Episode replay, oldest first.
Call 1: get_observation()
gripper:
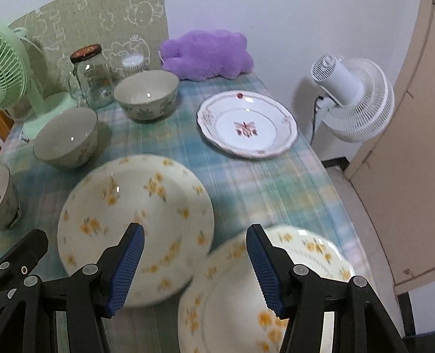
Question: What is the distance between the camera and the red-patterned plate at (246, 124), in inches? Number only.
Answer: 15.1

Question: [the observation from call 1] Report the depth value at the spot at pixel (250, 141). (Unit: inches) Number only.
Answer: 14.0

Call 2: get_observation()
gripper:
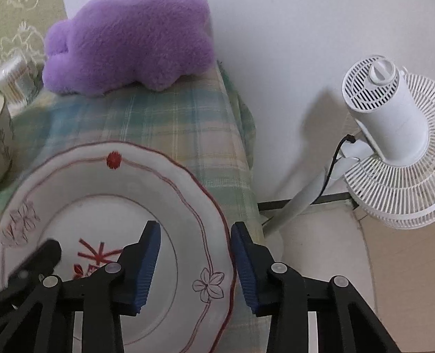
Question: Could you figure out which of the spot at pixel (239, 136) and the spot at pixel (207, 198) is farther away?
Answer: spot at pixel (239, 136)

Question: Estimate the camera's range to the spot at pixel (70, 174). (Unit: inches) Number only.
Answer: 5.2

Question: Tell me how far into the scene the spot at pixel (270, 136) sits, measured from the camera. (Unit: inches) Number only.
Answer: 19.6

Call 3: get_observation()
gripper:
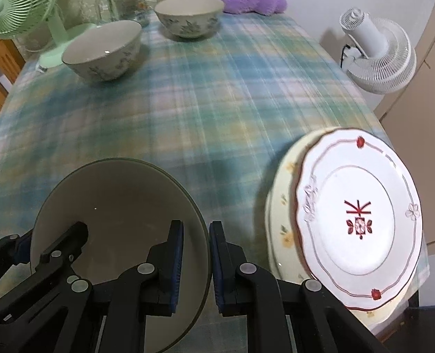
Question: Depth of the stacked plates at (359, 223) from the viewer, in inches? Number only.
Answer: 7.0

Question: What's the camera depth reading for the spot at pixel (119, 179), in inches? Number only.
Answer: 5.0

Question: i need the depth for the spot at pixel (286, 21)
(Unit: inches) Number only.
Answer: 15.6

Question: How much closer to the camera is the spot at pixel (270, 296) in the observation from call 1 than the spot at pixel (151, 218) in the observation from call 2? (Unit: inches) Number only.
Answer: 2.5

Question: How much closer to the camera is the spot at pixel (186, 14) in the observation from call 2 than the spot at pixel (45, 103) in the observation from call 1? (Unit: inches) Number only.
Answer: 8.5

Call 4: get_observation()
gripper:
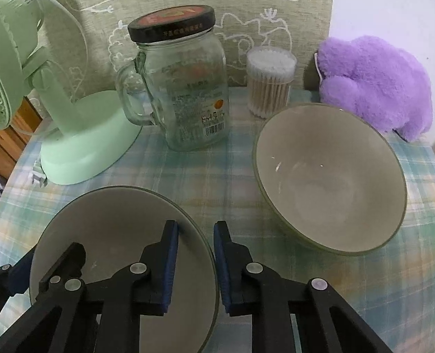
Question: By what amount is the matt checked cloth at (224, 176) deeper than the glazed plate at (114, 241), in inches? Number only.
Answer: 2.9

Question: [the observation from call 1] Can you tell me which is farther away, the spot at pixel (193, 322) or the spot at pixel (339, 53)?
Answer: spot at pixel (339, 53)

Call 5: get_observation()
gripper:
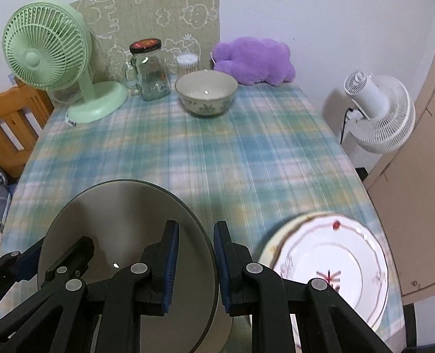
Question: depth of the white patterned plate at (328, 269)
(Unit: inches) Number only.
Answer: 9.2

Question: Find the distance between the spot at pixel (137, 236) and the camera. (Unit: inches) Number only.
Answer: 5.3

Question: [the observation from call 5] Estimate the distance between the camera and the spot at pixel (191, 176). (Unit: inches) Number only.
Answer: 13.5

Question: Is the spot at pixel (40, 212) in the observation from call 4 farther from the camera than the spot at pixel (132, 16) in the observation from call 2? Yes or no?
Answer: Yes

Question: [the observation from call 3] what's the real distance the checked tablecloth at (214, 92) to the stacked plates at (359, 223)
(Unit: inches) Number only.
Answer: 9.3

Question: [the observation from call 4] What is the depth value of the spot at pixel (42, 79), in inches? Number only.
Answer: 6.1

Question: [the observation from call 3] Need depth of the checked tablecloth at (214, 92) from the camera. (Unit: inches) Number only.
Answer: 10.6

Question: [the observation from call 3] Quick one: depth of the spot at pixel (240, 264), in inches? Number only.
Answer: 3.2

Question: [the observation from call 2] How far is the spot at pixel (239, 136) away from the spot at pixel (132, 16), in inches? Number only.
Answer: 6.7

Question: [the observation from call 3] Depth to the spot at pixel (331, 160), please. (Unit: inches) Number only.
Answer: 7.4

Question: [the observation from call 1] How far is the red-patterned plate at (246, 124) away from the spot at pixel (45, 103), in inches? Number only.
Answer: 20.0

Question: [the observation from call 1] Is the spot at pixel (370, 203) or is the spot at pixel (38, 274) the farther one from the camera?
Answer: spot at pixel (370, 203)

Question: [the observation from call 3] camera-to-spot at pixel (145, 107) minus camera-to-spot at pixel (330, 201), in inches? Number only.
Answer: 2.7

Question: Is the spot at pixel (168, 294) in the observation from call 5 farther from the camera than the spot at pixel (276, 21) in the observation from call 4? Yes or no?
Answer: No

